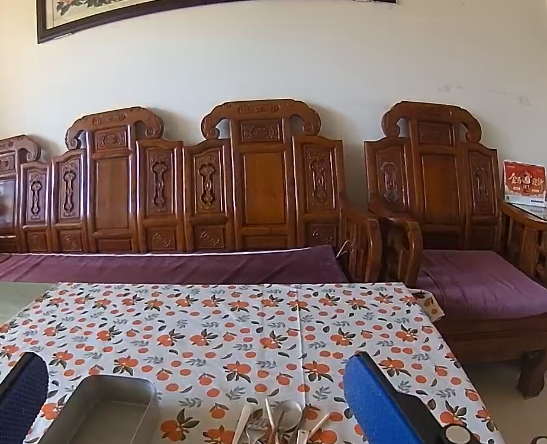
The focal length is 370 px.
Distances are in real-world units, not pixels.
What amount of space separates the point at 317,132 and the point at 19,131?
61.36 inches

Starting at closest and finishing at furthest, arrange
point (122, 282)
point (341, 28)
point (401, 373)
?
1. point (401, 373)
2. point (122, 282)
3. point (341, 28)

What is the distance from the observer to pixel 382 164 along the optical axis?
61.29 inches

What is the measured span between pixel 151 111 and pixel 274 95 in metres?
0.564

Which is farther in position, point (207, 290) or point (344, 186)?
point (344, 186)

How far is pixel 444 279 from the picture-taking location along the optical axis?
3.769ft

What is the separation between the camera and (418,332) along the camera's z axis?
0.695m

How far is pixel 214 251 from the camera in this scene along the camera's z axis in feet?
5.111

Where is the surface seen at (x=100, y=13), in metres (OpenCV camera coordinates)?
(-0.788, -1.075, 1.458)

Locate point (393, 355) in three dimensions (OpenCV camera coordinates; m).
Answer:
(0.233, 0.237, 0.622)

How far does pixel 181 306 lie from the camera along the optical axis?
0.818 m

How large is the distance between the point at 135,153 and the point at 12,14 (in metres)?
1.222

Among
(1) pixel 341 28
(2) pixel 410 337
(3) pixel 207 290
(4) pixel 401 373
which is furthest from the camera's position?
(1) pixel 341 28

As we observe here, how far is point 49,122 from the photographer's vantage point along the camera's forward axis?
1.599 metres

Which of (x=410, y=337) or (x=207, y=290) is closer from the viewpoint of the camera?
(x=410, y=337)

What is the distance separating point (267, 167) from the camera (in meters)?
1.566

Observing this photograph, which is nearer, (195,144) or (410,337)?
(410,337)

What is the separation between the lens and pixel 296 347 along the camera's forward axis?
0.658 metres

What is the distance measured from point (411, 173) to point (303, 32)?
0.783 meters

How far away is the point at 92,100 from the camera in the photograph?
157.8cm

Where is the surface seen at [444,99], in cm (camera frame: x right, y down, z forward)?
(84.5, -59.0, 155.0)

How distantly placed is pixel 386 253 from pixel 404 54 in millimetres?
967

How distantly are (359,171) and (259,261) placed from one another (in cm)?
64.0
